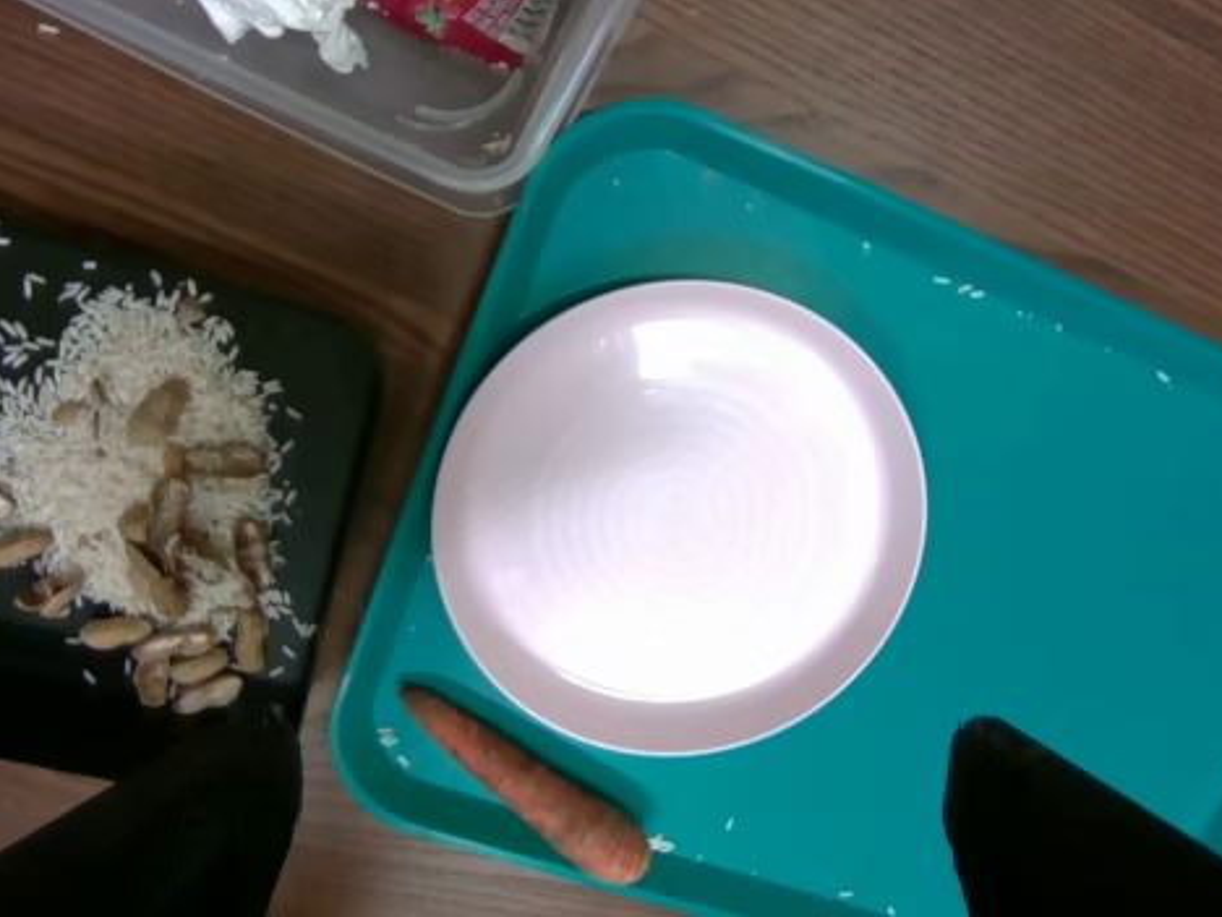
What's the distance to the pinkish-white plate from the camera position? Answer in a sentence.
From the viewpoint of this photo, the pinkish-white plate is 13.1 inches away.

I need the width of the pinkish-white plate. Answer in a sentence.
The pinkish-white plate is roughly 7.4 inches across.

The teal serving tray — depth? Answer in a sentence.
From where the picture was taken, the teal serving tray is about 14.2 inches away.

